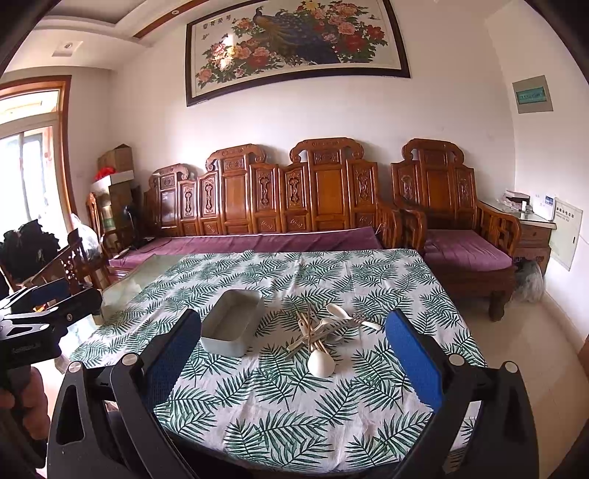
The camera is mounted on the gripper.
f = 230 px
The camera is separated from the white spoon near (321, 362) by 410 mm.
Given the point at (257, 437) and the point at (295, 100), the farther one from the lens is the point at (295, 100).
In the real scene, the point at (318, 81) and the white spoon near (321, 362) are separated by 1704 mm, point to point.
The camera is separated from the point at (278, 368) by 430 mm.
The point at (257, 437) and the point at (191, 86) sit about 2227 mm from each other.
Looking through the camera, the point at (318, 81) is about 1318 mm away.
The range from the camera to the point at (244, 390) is 380 mm.
